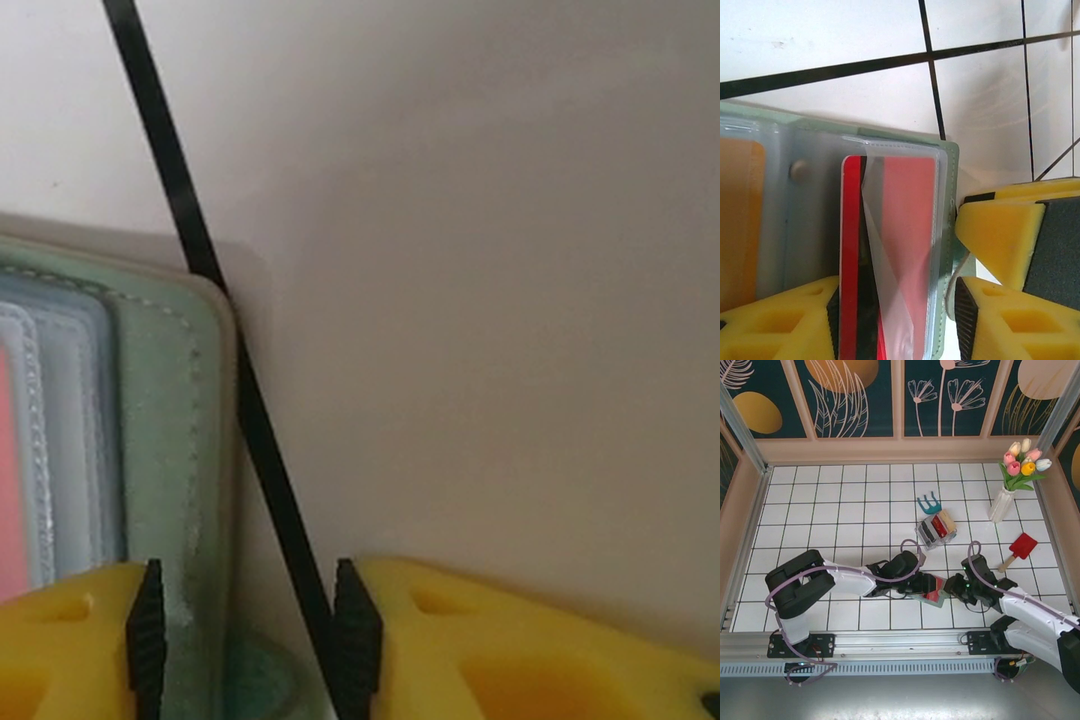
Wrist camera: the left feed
For a student exercise: find the displacement, in the gripper frame, from the fingertips to the card holder @ (x=178, y=429). I need it in mm.
Left 8 mm, up 17 mm, forward 8 mm.

